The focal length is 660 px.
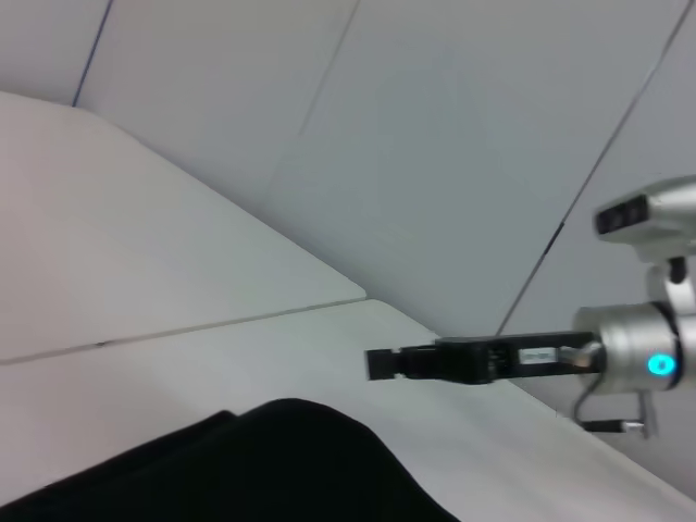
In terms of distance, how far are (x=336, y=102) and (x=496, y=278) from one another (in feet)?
1.085

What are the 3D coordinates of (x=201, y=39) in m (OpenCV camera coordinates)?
(-0.211, -0.342, 1.012)

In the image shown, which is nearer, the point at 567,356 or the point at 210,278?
the point at 567,356

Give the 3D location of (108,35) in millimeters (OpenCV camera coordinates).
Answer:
(-373, -370, 1074)

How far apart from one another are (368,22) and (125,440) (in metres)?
0.690

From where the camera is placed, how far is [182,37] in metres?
1.024

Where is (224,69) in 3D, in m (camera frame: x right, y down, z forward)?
(-0.175, -0.295, 1.001)

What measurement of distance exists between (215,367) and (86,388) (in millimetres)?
119

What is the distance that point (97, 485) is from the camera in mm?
343

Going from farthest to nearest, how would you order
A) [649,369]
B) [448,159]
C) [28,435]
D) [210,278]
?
[448,159]
[210,278]
[649,369]
[28,435]

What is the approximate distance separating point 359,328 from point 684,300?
37.1 centimetres

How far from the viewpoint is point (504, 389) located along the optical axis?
31.38 inches

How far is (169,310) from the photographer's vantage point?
575 mm

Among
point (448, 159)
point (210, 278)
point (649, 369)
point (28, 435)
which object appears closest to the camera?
point (28, 435)

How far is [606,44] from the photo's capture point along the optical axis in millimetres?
786

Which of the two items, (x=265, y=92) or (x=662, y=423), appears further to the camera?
(x=265, y=92)

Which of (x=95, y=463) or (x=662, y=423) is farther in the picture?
(x=662, y=423)

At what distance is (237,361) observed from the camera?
54.8 centimetres

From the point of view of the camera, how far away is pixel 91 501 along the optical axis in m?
0.329

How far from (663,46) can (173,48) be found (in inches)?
27.09

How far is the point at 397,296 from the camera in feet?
3.015

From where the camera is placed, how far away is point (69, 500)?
12.63 inches

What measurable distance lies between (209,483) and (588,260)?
23.22 inches
